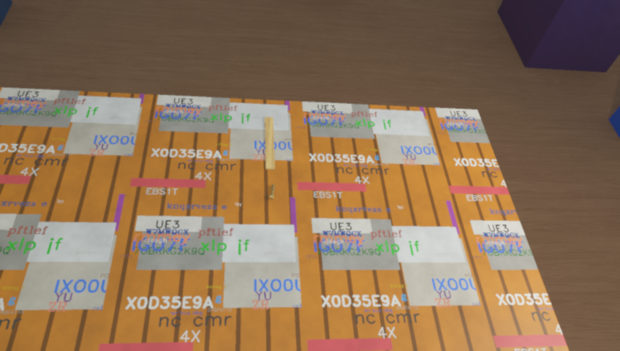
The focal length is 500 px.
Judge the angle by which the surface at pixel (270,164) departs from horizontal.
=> around 1 degree
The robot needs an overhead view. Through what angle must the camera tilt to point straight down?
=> around 39 degrees
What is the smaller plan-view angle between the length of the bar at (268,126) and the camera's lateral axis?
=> around 86 degrees
